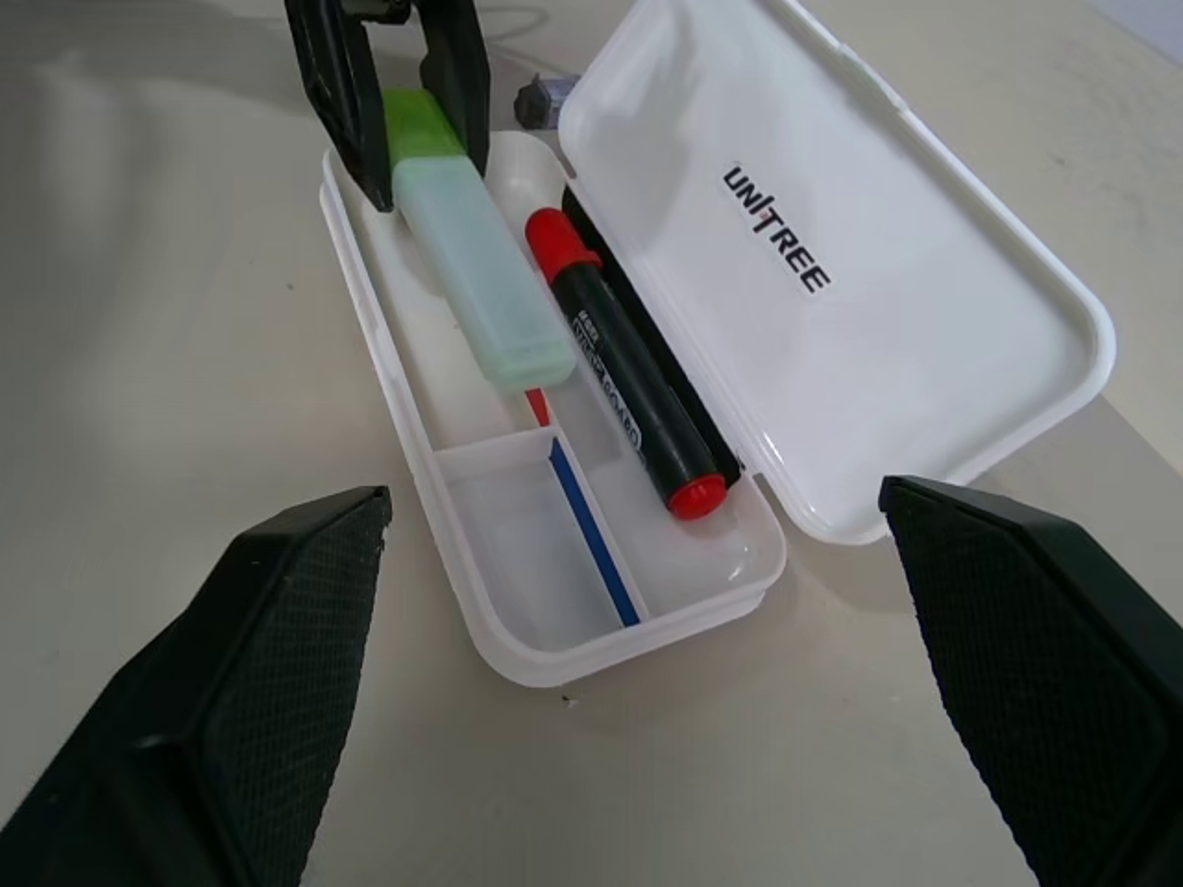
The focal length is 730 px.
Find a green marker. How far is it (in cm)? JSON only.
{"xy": [514, 333], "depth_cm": 18.8}
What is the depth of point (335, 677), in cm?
8.0
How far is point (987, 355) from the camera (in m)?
0.174
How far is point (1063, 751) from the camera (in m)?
0.066
